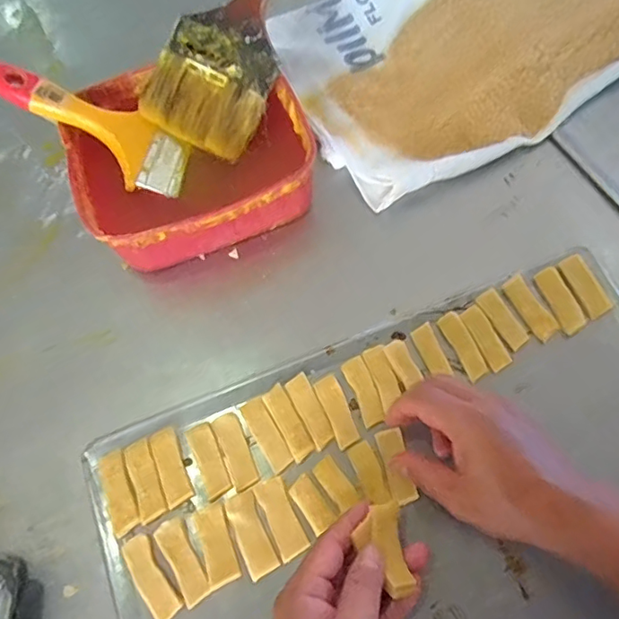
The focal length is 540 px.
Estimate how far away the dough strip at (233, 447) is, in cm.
40.8
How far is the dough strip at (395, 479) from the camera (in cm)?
40.7
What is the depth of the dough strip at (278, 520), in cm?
39.2
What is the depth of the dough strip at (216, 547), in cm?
38.1
